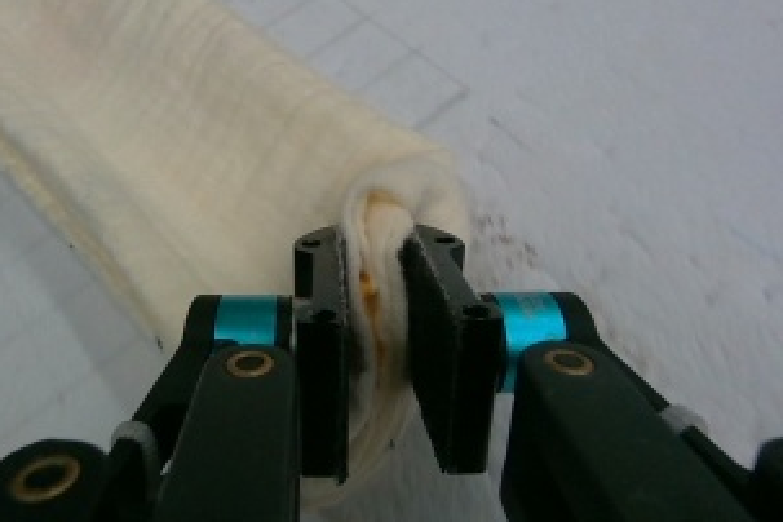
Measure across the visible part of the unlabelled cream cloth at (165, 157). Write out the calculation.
Real size: about 7.3 cm
Edge pixels: (73, 243), (282, 50)
Size in pixels = sqrt((282 - 73)^2 + (243 - 50)^2) = 284 px
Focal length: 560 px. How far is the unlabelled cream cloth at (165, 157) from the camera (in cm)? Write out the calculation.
Distance = focal length * real size / size in pixels = 560 * 7.3 / 284 = 14.4 cm
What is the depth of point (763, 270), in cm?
10.9
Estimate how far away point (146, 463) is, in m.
0.062
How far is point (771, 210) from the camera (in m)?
0.114
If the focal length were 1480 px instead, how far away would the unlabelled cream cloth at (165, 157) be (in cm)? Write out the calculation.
Distance = focal length * real size / size in pixels = 1480 * 7.3 / 284 = 38.0 cm
